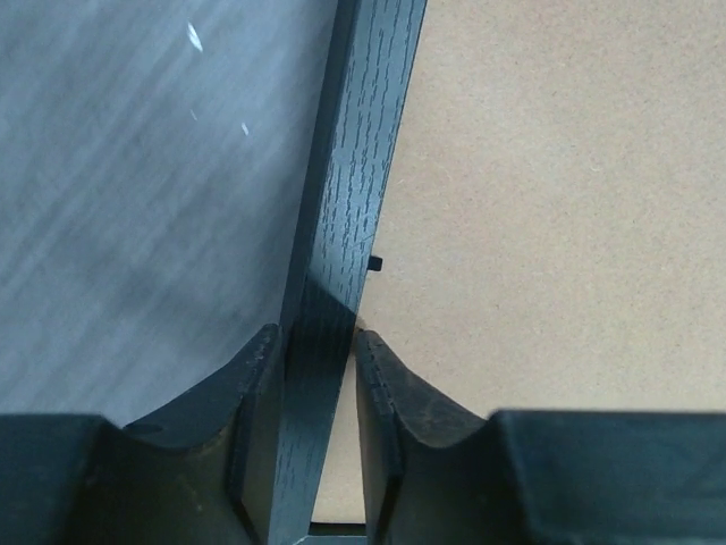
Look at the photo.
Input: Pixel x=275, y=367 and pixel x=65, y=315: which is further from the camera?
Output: pixel x=65, y=315
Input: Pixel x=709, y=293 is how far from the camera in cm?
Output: approximately 18.2 centimeters
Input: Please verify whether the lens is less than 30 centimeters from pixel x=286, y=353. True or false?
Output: true
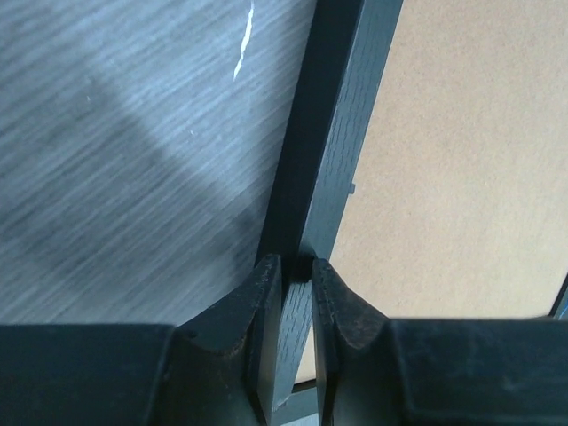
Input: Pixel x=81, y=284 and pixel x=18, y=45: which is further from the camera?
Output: pixel x=81, y=284
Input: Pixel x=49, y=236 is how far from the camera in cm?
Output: approximately 12.0 centimeters
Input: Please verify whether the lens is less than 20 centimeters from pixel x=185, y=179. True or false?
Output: true
